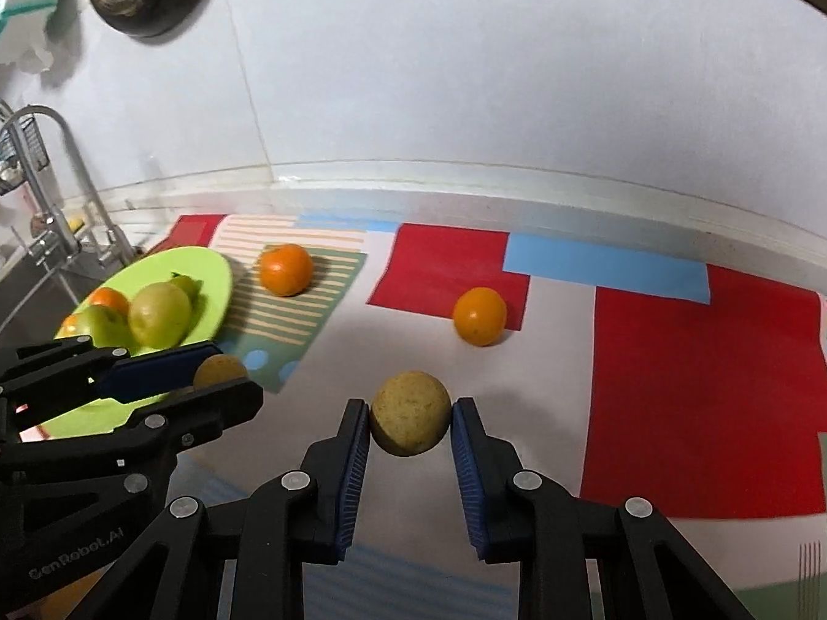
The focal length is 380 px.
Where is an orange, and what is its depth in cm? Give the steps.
Pixel: (477, 315)
Opposite edges: (473, 344), (486, 288)
Apparent size = √((486 - 473)² + (344 - 288)²) = 57 px
Real size ≈ 3.3 cm
Depth = focal length × real size / apparent size = 380 × 3.3 / 57 = 22.0 cm
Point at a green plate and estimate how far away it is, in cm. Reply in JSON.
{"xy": [201, 263], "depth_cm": 30.0}
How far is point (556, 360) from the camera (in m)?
0.205
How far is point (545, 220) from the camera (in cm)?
26.4
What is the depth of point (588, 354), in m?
0.204
